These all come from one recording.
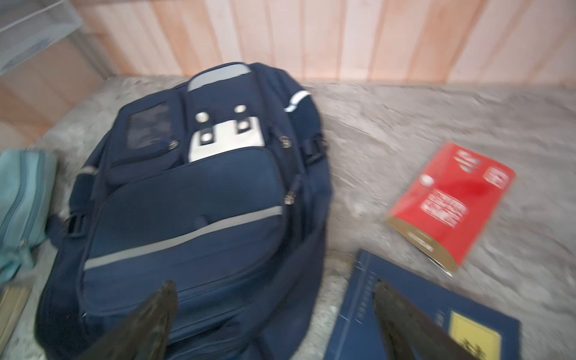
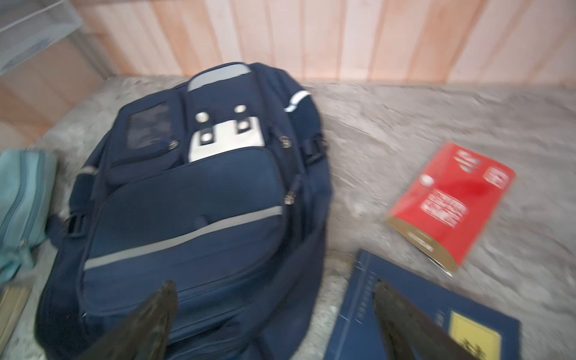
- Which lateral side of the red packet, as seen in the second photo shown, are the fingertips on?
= left
